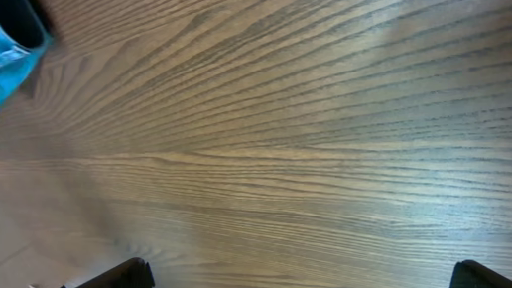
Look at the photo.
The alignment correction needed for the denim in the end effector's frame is 319 mm to the left and 25 mm up.
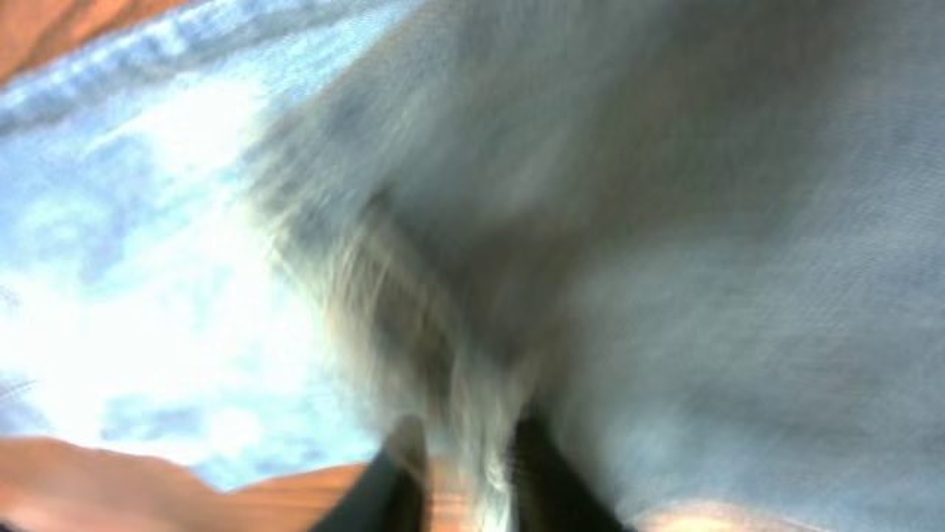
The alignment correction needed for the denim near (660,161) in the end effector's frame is 54 mm to the right and 41 mm up.
